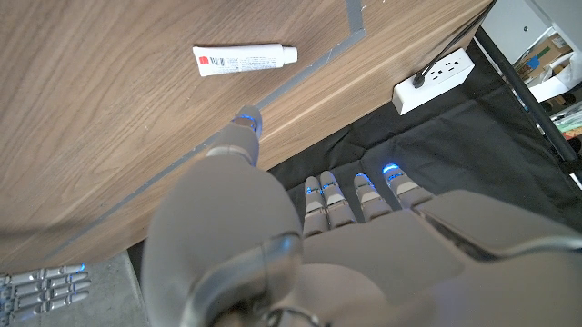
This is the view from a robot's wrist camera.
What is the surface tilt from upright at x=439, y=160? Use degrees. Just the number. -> 3
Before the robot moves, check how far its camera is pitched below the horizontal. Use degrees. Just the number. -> 19
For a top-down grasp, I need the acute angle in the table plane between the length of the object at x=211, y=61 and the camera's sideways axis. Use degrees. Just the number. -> 4
